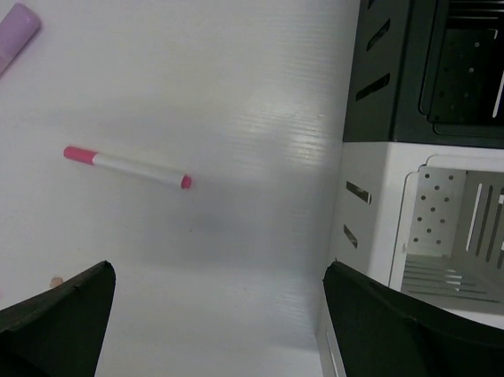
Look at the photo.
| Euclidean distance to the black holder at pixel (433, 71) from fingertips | 14cm |
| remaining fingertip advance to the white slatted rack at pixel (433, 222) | 10cm |
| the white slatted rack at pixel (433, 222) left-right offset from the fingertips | right by 17cm |
